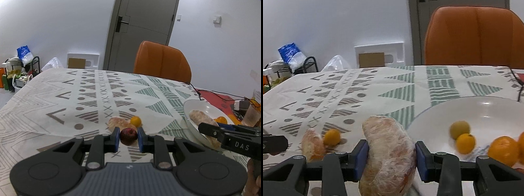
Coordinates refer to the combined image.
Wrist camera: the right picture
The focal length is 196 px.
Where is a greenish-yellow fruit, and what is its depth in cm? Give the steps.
Pixel: (459, 130)
Opposite edges: (449, 134), (469, 124)
Apparent span = sqrt((469 - 449)^2 + (134 - 124)^2) = 22 px
Real span: about 2.8 cm
Depth = focal length * real span / apparent span = 196 * 2.8 / 22 = 24.9 cm
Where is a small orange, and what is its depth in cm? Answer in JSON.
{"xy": [331, 136], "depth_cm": 27.2}
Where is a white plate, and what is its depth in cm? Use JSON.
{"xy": [518, 108], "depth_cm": 24.1}
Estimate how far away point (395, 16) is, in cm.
159.7
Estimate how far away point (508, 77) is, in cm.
39.9
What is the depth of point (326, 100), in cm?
40.6
